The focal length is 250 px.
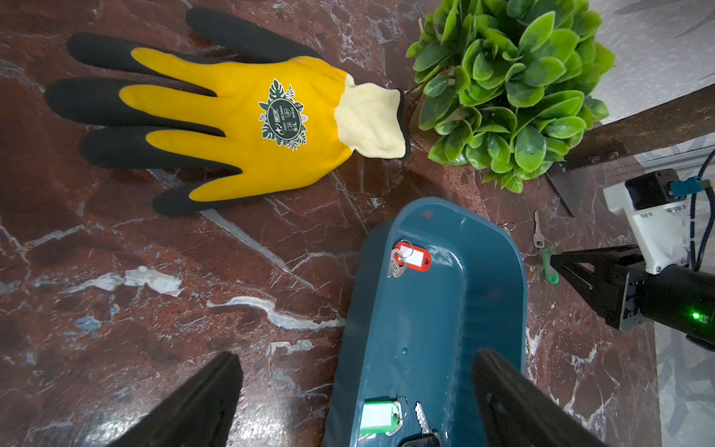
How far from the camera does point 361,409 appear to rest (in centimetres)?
15.4

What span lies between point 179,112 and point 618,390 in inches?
28.41

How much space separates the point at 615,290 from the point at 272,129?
1.199ft

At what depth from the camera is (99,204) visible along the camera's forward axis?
0.511 ft

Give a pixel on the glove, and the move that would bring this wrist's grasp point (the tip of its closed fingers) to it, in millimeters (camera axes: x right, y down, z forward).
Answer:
[232, 127], offset (-86, -112, 79)

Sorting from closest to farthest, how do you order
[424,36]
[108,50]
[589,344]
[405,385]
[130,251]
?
[108,50] → [130,251] → [424,36] → [405,385] → [589,344]

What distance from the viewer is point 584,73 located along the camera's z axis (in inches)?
6.18

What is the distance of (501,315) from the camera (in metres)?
0.248

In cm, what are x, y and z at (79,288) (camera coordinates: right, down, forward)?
(-16.3, 3.7, 14.8)

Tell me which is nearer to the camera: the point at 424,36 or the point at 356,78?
the point at 424,36

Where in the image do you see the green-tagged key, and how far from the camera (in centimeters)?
(549, 268), 37.6 centimeters

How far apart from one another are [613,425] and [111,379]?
2.206ft

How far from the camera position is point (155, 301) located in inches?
6.42

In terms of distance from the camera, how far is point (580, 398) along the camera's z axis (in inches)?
14.96

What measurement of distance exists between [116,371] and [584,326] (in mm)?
585

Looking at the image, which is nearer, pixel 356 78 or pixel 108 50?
pixel 108 50

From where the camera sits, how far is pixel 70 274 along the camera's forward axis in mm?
147

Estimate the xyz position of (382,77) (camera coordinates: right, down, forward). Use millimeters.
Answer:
(29, -148, 274)

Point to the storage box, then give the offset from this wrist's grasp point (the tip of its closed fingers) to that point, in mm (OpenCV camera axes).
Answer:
(425, 329), offset (71, 52, 161)

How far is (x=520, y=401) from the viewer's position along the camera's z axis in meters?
0.067
